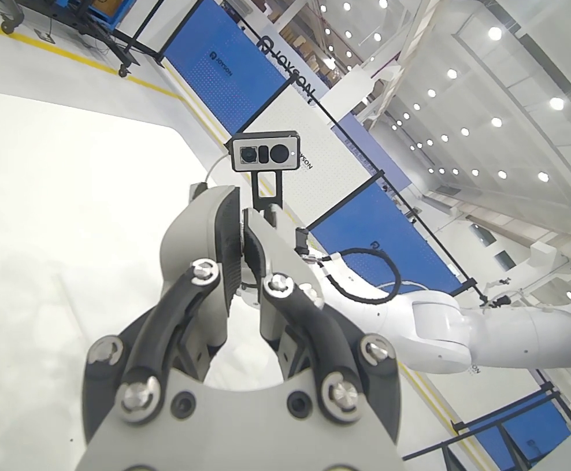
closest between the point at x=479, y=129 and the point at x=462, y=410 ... point at x=462, y=410
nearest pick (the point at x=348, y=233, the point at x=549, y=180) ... point at x=348, y=233
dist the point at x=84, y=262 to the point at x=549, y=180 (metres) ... 6.25
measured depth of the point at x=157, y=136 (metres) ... 0.63
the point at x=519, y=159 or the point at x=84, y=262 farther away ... point at x=519, y=159
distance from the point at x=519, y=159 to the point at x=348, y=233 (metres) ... 3.75
